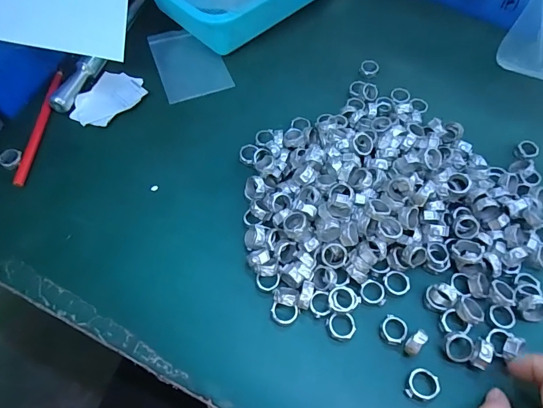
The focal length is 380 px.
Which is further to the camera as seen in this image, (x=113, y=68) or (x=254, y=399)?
(x=113, y=68)

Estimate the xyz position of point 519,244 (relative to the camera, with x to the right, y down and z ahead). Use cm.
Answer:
(21.7, 3.5, 32.9)

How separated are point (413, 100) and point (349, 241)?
21.3cm

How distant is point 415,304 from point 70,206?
0.336 meters

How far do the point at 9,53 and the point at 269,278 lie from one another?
0.345 m

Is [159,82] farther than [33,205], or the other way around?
[159,82]

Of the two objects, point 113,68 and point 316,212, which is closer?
point 316,212

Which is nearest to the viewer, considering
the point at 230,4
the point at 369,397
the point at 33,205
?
the point at 369,397

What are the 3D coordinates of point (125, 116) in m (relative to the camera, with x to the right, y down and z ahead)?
(-0.164, -0.099, 0.425)

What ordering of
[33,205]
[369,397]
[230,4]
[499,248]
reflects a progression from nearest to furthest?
[369,397] < [499,248] < [33,205] < [230,4]

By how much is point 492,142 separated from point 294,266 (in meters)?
0.268

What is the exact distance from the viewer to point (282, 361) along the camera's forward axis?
30.7 cm

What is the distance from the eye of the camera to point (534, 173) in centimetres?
37.6

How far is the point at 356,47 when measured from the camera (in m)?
0.494

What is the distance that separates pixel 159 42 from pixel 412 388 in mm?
467

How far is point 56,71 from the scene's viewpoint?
1.449 feet

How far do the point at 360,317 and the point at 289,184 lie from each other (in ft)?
0.442

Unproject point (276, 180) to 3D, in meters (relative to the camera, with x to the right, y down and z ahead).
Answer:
(0.005, -0.023, 0.371)

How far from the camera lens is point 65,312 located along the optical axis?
0.326 m

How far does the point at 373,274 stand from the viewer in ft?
1.092

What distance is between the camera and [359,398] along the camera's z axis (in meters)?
0.291

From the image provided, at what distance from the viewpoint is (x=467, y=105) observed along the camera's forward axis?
43.1cm

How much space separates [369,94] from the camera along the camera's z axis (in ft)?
1.430
